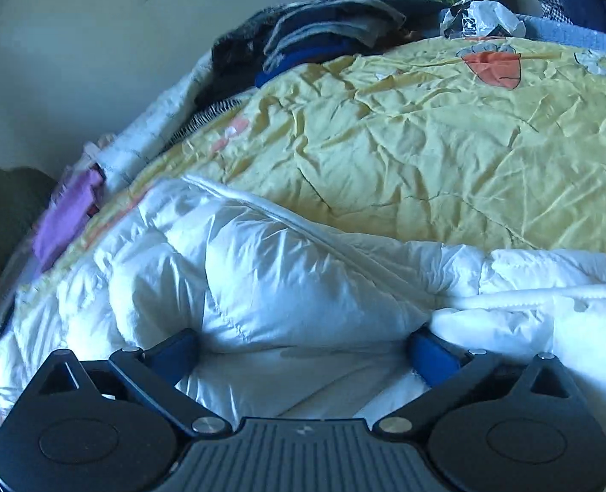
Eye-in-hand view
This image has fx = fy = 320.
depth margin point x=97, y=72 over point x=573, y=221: 51 inches
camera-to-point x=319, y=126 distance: 14 inches
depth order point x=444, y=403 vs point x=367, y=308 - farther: point x=367, y=308
